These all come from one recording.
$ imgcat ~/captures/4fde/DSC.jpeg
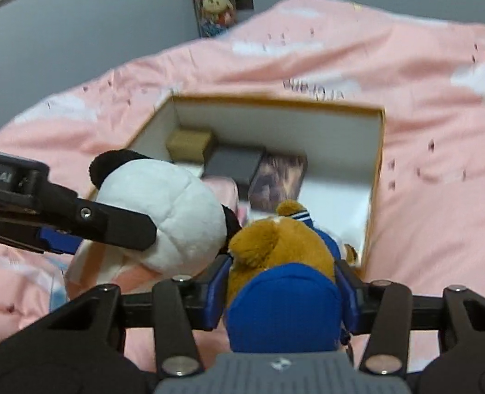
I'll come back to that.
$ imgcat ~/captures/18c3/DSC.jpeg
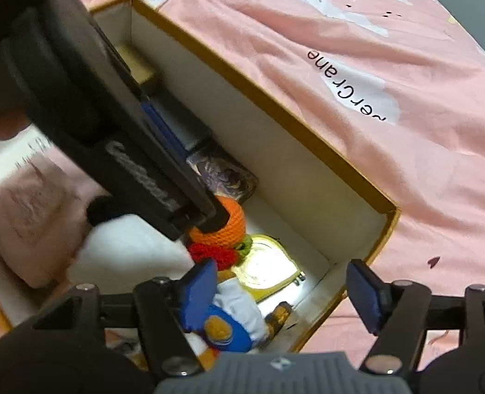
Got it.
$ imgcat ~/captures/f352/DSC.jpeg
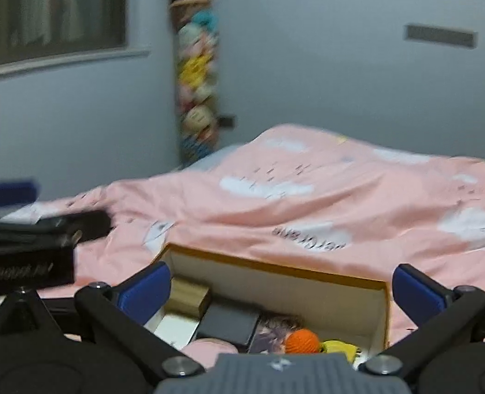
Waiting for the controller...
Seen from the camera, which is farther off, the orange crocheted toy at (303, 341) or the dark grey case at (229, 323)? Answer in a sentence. Of the pair the orange crocheted toy at (303, 341) and the dark grey case at (229, 323), the one farther out is the dark grey case.
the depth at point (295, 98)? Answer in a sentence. Point (295, 98) lies at roughly 2103 millimeters from the camera.
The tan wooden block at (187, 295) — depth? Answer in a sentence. The tan wooden block at (187, 295) has a depth from the camera of 467 millimeters.
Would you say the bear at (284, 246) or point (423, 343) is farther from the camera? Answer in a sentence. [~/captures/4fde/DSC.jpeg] Of the pair the bear at (284, 246) and point (423, 343), the one farther out is point (423, 343).
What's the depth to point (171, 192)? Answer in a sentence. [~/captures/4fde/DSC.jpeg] The photo places point (171, 192) at a depth of 199 millimeters.
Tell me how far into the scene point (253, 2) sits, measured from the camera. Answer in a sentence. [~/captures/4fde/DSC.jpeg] The depth of point (253, 2) is 2053 millimeters.
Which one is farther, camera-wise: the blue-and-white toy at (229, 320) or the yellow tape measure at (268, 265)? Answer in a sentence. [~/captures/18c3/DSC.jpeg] Checking the blue-and-white toy at (229, 320) against the yellow tape measure at (268, 265), the farther from the camera turns out to be the yellow tape measure.
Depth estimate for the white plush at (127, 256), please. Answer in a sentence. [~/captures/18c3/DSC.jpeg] The depth of the white plush at (127, 256) is 205 millimeters.
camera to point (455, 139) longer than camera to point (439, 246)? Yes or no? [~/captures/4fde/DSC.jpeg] Yes.
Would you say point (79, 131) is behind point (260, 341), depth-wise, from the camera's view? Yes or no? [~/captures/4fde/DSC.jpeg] Yes.
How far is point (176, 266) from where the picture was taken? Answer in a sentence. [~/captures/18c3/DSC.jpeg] Judging by eye, point (176, 266) is 218 millimeters from the camera.
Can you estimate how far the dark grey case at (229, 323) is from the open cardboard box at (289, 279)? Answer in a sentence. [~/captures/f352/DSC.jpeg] A string stretched from the open cardboard box at (289, 279) to the dark grey case at (229, 323) would measure 104 millimeters.
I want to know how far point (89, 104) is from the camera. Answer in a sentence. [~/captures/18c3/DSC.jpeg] From the lens, point (89, 104) is about 84 millimeters away.
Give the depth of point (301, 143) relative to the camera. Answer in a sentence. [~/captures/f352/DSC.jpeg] Point (301, 143) has a depth from the camera of 1190 millimeters.
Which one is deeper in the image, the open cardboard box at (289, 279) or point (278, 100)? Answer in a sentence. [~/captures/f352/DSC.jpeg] Checking point (278, 100) against the open cardboard box at (289, 279), the farther from the camera turns out to be point (278, 100).
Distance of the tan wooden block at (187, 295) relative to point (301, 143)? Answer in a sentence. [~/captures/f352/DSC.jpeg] The segment joining point (301, 143) and the tan wooden block at (187, 295) has a length of 841 millimeters.
